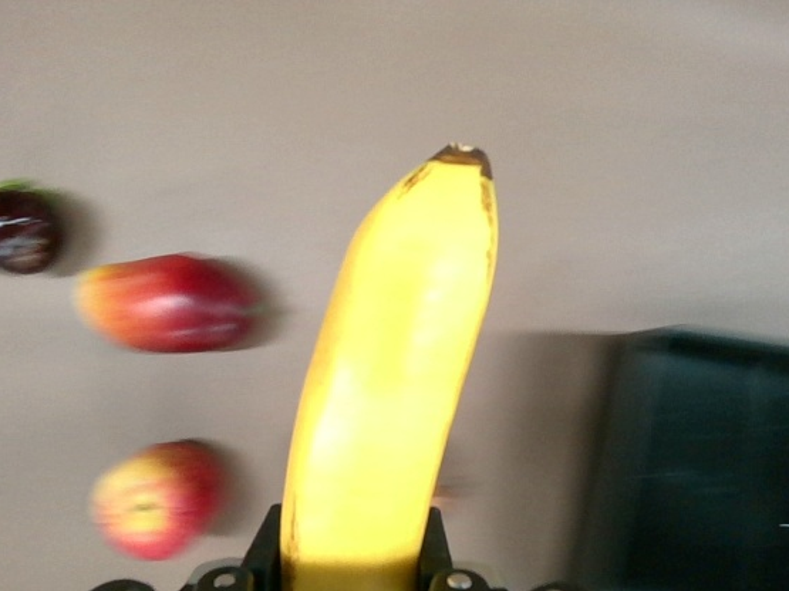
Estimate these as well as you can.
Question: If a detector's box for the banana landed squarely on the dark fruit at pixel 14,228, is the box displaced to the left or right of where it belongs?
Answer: left

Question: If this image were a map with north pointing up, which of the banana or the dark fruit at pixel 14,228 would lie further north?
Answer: the dark fruit

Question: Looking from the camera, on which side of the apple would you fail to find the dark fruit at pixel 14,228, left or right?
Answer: right

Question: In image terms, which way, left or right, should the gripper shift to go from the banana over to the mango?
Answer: left

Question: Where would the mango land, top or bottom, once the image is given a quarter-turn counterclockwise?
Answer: bottom

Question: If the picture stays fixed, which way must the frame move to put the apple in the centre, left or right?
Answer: left

